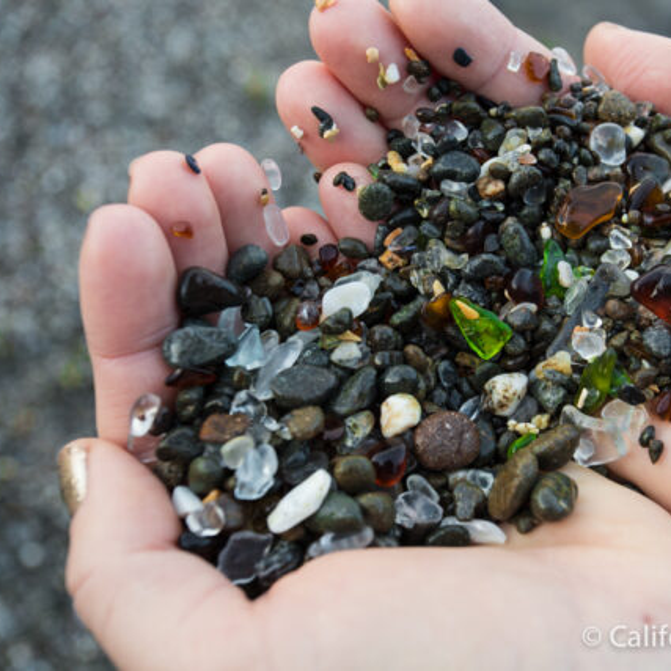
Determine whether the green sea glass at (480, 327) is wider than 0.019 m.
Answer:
no
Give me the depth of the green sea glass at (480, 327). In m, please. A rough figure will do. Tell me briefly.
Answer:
0.19 m.
